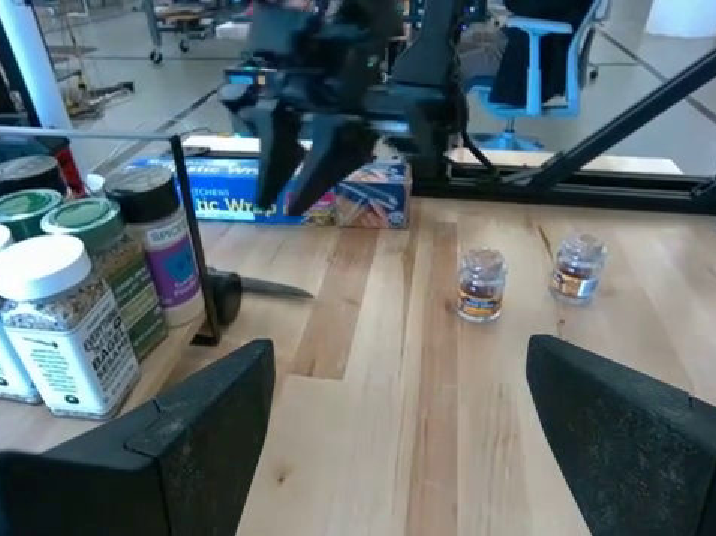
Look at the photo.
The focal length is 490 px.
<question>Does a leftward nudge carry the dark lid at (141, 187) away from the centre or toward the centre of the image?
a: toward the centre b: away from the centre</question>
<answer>b</answer>
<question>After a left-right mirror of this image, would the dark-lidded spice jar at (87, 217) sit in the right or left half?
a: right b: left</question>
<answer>a</answer>
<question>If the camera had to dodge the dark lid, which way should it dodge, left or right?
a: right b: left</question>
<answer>a</answer>
